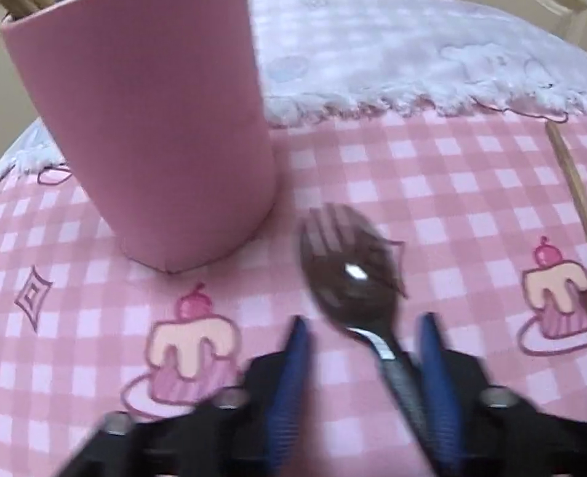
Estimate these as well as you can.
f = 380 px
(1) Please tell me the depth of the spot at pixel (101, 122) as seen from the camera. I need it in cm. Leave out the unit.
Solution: 8.9
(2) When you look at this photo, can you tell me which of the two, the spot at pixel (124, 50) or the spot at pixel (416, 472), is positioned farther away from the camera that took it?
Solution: spot at pixel (416, 472)
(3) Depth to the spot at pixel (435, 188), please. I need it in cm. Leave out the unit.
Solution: 15.8
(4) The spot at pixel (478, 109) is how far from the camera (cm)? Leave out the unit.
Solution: 18.7
